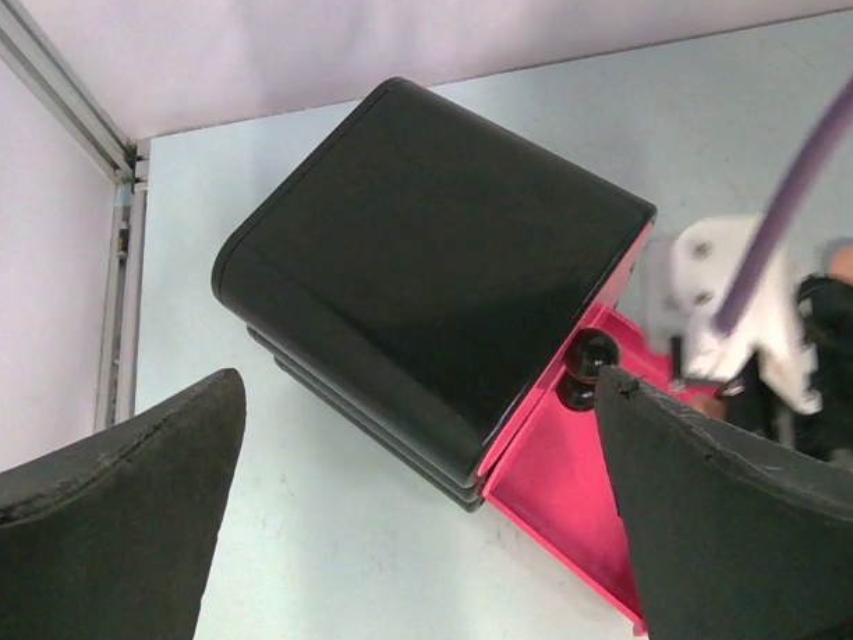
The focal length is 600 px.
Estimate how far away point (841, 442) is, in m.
0.229
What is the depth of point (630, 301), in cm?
51.0
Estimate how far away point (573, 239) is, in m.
0.333
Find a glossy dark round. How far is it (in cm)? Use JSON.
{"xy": [584, 363], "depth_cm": 33.2}
